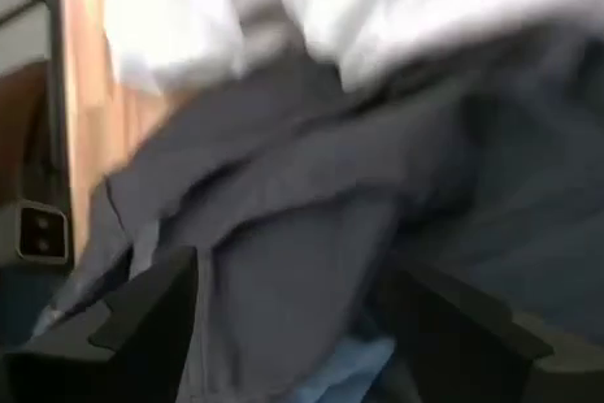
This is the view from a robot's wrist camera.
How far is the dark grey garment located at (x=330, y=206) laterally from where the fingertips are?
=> 0.021 metres right, approximately.
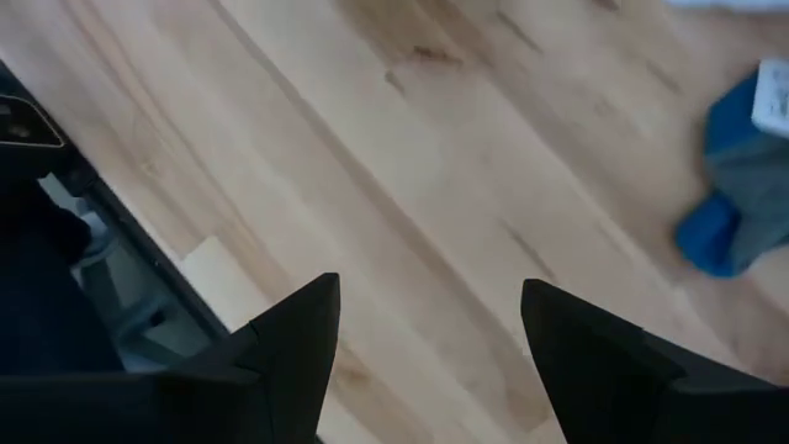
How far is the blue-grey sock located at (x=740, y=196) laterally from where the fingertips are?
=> 0.163 metres right, approximately.
